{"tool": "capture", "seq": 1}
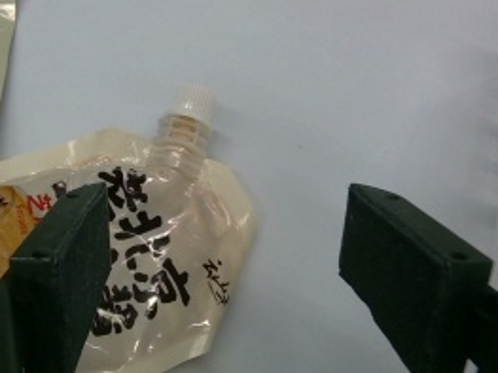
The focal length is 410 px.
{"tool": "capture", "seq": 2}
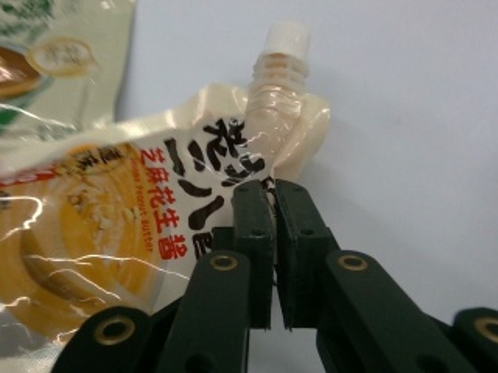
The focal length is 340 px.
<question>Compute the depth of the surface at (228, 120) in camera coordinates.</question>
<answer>I'd estimate 12.3 cm.</answer>
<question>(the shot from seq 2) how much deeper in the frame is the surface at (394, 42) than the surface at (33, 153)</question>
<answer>6.4 cm, approximately.</answer>
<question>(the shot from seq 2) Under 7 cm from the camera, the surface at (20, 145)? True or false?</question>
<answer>false</answer>
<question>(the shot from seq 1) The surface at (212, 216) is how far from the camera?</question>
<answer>Around 15.9 cm.</answer>
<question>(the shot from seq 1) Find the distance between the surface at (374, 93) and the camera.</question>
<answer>About 21.1 cm from the camera.</answer>
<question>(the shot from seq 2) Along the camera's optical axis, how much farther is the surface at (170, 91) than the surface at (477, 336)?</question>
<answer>It's 10.7 cm deeper.</answer>
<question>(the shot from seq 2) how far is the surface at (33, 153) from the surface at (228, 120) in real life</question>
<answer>I'd say 7.2 cm.</answer>
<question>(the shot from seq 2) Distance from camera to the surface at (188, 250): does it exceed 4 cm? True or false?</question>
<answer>true</answer>
